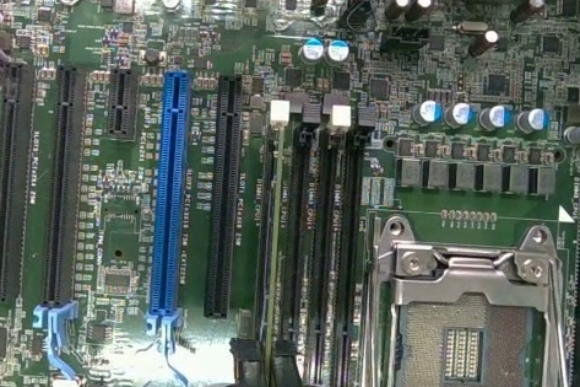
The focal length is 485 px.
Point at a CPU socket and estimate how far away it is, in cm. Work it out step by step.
Position in the image: (462, 337)
Edge pixels: (365, 329), (561, 341)
Apparent span = sqrt((561 - 365)**2 + (341 - 329)**2) = 196 px
Physical span ~ 7.6 cm
Distance = focal length * physical span / apparent span = 485 * 7.6 / 196 = 18.8 cm
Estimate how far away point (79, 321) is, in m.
0.186
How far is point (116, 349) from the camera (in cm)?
18.6
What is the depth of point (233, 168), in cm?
18.5
